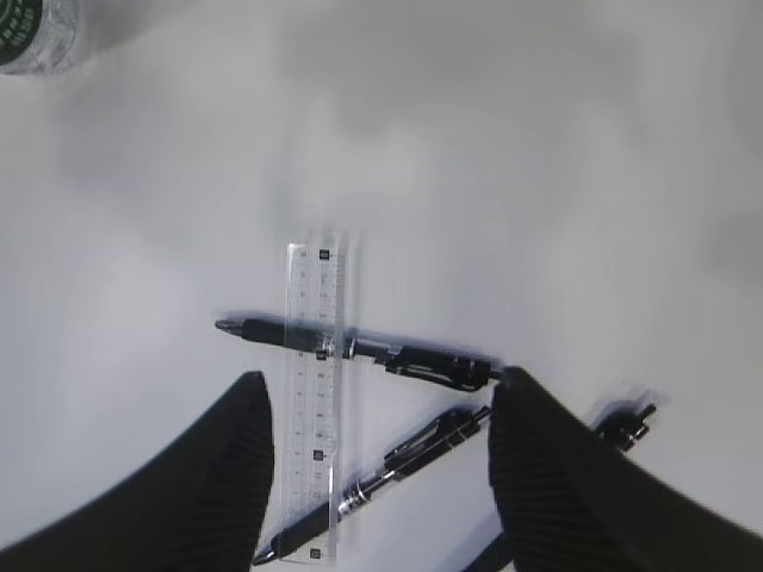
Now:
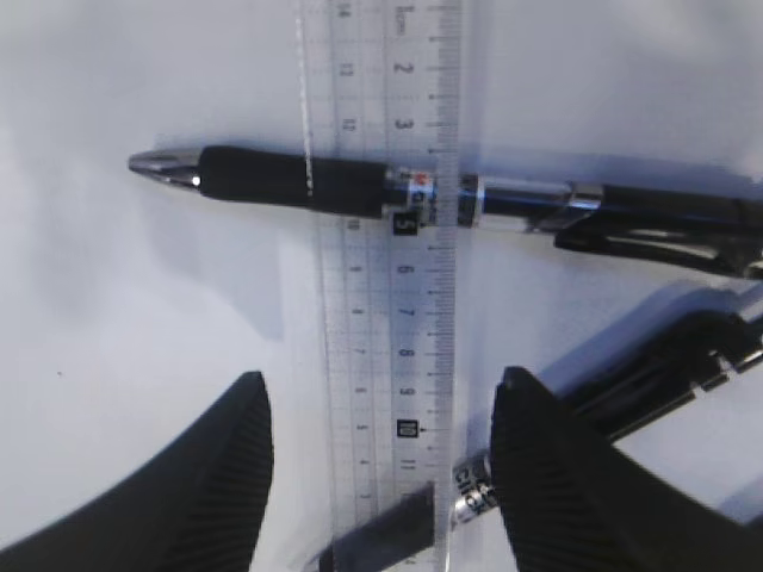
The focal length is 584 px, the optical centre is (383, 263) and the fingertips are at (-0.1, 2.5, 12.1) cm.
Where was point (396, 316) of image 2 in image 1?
[316, 397]
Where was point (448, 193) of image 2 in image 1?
[338, 343]
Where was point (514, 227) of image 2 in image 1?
[368, 361]
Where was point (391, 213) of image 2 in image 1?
[316, 351]
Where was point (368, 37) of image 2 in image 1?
[311, 283]
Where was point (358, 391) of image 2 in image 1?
[296, 433]
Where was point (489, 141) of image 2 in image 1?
[362, 325]
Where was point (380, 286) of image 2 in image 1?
[310, 382]
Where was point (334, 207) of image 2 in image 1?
[293, 347]
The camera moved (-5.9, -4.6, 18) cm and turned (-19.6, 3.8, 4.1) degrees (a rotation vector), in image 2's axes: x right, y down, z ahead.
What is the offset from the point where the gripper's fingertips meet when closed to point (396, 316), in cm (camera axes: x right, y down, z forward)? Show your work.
In image 1: (316, 397)
Lens distortion: small
Corrected for the turn = (316, 397) rotated by (19.6, -3.8, -4.1) degrees = (280, 201)
Disparity in x = 280 - 396 = -116 px
Pixels from centre = 280 - 383 = -103 px
Depth = (focal length * move right - pixels from centre * move ahead) / disparity = (584 * (-5.9) - (-103) * 18) / (-116) = (-3445.6 - (-1854)) / (-116) = -1591.6 / (-116) = 13.7 cm
Right of the camera = (x - centre x) * depth / focal length = (396 - 383) * 13.7 / 584 = 0.3 cm
Down from the camera = (y - centre y) * depth / focal length = (316 - 263) * 13.7 / 584 = 1.2 cm
Offset = (right, down, depth) - fingertips = (0.3, 1.2, 13.7) - (-0.1, 2.5, 12.1) = (0.4, -1.3, 1.6) cm
Between the fingers? no
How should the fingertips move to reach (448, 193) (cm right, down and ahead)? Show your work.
In image 1: (338, 343)
Lens distortion: small
Corrected for the turn = (338, 343) rotated by (19.6, -3.8, -4.1) degrees = (296, 145)
Disparity in x = 296 - 448 = -152 px
Pixels from centre = 296 - 383 = -87 px
Depth = (focal length * move right - pixels from centre * move ahead) / disparity = (584 * (-5.9) - (-87) * 18) / (-152) = (-3445.6 - (-1566)) / (-152) = -1879.6 / (-152) = 12.4 cm
Right of the camera = (x - centre x) * depth / focal length = (448 - 383) * 12.4 / 584 = 1.4 cm
Down from the camera = (y - centre y) * depth / focal length = (193 - 263) * 12.4 / 584 = -1.5 cm
Offset = (right, down, depth) - fingertips = (1.4, -1.5, 12.4) - (-0.1, 2.5, 12.1) = (1.5, -4.0, 0.3) cm
Between the fingers? no
